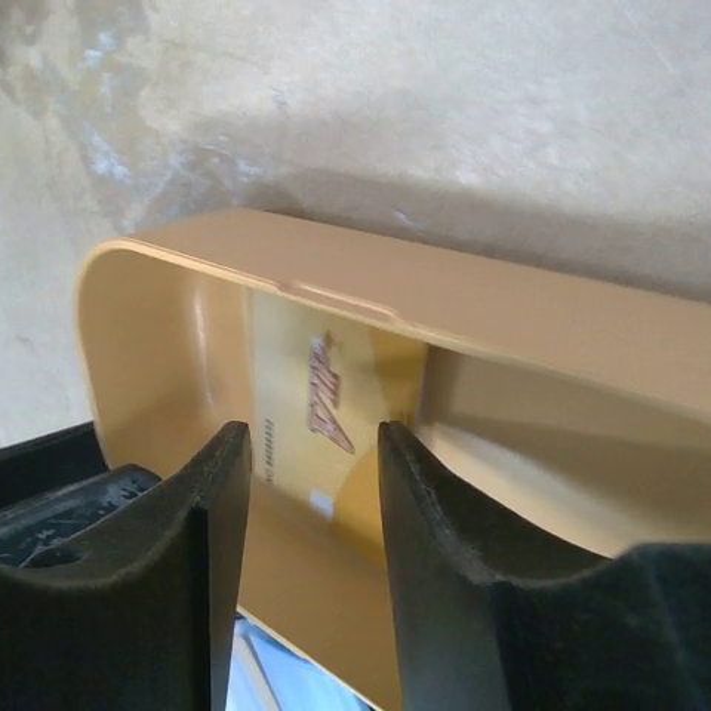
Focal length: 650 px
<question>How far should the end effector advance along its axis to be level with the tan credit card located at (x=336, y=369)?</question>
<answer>1.6 centimetres</answer>
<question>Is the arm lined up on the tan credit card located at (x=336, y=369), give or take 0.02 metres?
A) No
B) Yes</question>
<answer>B)</answer>
